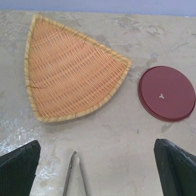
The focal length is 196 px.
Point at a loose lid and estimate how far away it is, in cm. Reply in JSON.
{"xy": [166, 94], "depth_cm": 45.4}
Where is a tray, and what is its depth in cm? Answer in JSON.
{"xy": [70, 77], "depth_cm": 43.1}
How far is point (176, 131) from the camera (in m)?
0.436
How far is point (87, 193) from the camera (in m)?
0.353
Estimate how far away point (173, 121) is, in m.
0.440
